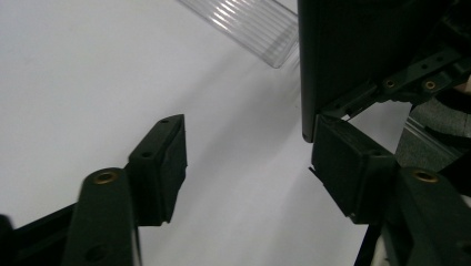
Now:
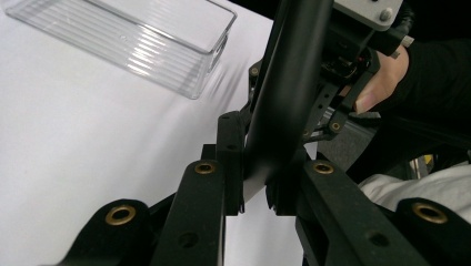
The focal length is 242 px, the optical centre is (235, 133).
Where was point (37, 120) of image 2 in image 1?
[134, 59]
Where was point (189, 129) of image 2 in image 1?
[265, 95]
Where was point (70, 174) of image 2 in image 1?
[154, 113]
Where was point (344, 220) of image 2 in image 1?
on the gripper
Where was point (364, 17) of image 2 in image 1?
out of view
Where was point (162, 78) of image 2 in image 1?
[248, 41]
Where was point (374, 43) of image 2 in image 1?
out of view
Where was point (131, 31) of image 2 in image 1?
out of view
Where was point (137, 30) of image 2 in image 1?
out of view
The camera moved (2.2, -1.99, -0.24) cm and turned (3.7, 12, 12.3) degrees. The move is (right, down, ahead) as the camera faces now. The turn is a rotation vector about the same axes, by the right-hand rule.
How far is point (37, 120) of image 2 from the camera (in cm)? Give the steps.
Same point in image 1: (134, 59)
Lens distortion: small
Without the rotation = (134, 59) rotated by (-3.7, -12, -12.3) degrees = (56, 99)
Disparity in y = 99 − 120 = -21 px
Pixels from centre = 99 − 133 = -34 px
Depth = (focal length × move down − pixels from centre × move ahead) / disparity = (242 × (-1.99) − (-34) × (-0.24)) / (-21) = (-481.58 − 8.16) / (-21) = -489.74 / (-21) = 23.3 cm
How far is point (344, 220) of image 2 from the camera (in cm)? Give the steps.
Same point in image 1: it moves with the camera, so can't triangulate
Depth ≈ 5.6 cm
